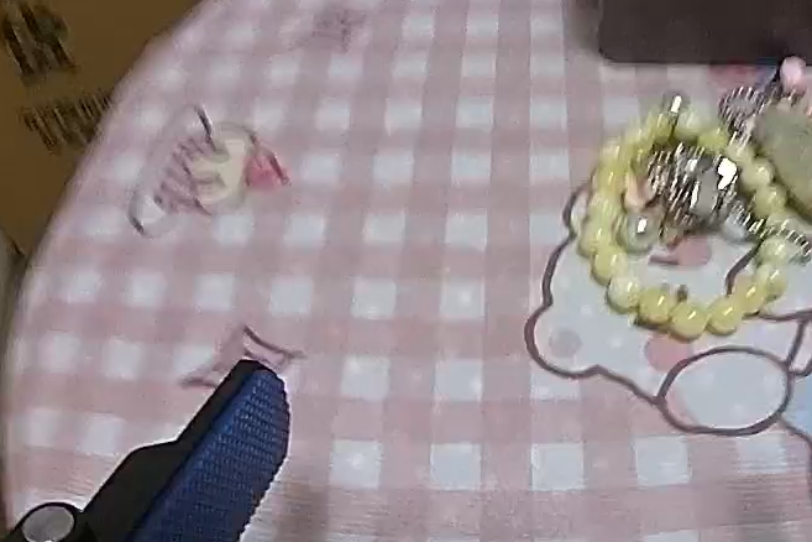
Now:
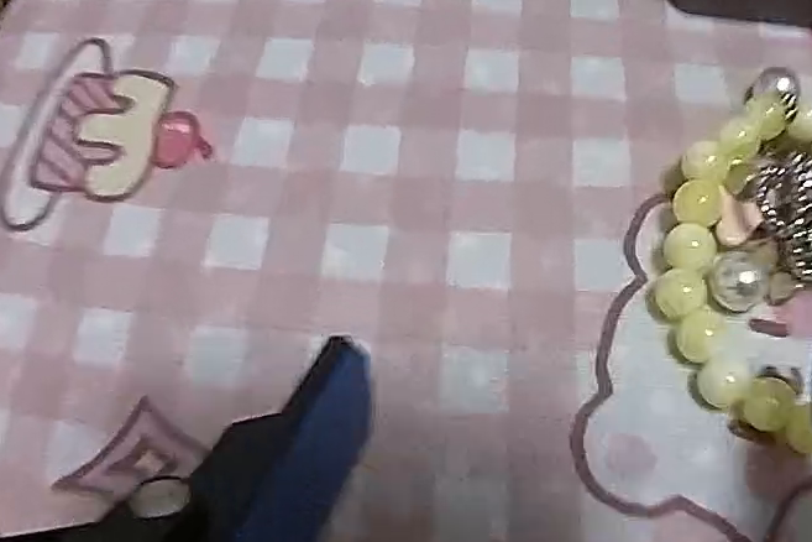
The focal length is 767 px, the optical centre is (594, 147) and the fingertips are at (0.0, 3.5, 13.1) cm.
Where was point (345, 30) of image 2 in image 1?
[373, 94]
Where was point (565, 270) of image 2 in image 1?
[524, 232]
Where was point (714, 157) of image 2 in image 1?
[619, 153]
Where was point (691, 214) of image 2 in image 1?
[602, 189]
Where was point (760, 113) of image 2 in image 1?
[652, 121]
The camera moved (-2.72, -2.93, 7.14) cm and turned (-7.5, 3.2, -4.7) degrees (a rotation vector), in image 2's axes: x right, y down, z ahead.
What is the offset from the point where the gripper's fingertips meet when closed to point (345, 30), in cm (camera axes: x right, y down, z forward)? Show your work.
In image 1: (373, 94)
Lens distortion: small
With the camera's turn undone = (373, 94) rotated by (7.5, -3.2, 4.7) degrees = (330, -31)
Shift in y = -31 - 30 = -61 px
Pixels from centre = -31 - 147 = -178 px
Depth = (focal length * move down - pixels from centre * move ahead) / shift = (767 * (-2.93) - (-178) * 7.14) / (-61) = (-2247.31 - (-1270.92)) / (-61) = -976.39 / (-61) = 16.0 cm
Right of the camera ≈ -5.5 cm
Down from the camera ≈ -2.6 cm
Offset = (right, down, depth) - fingertips = (-5.5, -2.6, 16.0) - (0.0, 3.5, 13.1) = (-5.5, -6.1, 2.9) cm
Would the fingertips close on that exact spot? no
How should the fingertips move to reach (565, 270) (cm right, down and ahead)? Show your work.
In image 1: (524, 232)
Lens distortion: small
With the camera's turn undone = (524, 232) rotated by (7.5, -3.2, 4.7) degrees = (478, 124)
Shift in y = 124 - 270 = -146 px
Pixels from centre = 124 - 147 = -23 px
Depth = (focal length * move down - pixels from centre * move ahead) / shift = (767 * (-2.93) - (-23) * 7.14) / (-146) = (-2247.31 - (-164.22)) / (-146) = -2083.09 / (-146) = 14.3 cm
Right of the camera = (x - centre x) * depth / focal length = (565 - 594) * 14.3 / 767 = -0.5 cm
Down from the camera = (y - centre y) * depth / focal length = (270 - 147) * 14.3 / 767 = 2.3 cm
Offset = (right, down, depth) - fingertips = (-0.5, 2.3, 14.3) - (0.0, 3.5, 13.1) = (-0.5, -1.2, 1.2) cm
Would the fingertips close on that exact spot? no
